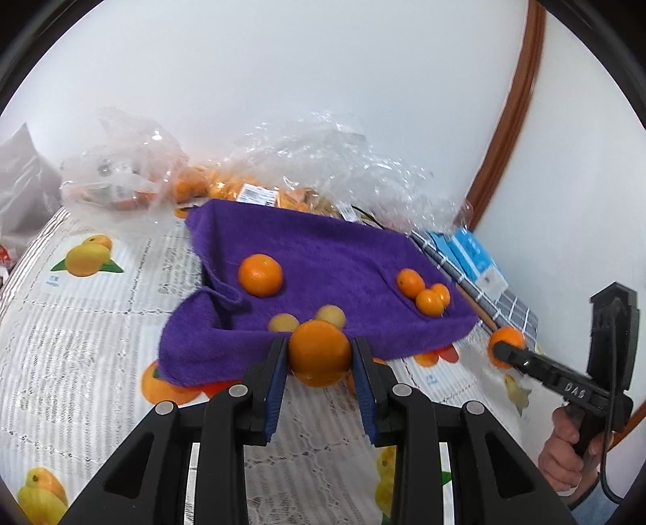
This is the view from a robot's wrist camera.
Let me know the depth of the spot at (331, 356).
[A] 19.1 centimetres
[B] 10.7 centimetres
[B] 10.7 centimetres
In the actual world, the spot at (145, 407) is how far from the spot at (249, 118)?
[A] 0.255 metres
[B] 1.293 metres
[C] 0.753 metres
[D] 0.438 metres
[D] 0.438 metres
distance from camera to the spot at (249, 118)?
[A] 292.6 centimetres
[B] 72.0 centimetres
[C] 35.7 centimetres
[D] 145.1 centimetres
[C] 35.7 centimetres
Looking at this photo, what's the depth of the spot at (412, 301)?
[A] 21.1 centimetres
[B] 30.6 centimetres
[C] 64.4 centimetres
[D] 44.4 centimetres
[B] 30.6 centimetres
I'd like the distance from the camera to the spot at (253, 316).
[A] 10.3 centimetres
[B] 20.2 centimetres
[B] 20.2 centimetres
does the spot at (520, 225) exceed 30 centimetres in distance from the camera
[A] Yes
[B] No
[A] Yes
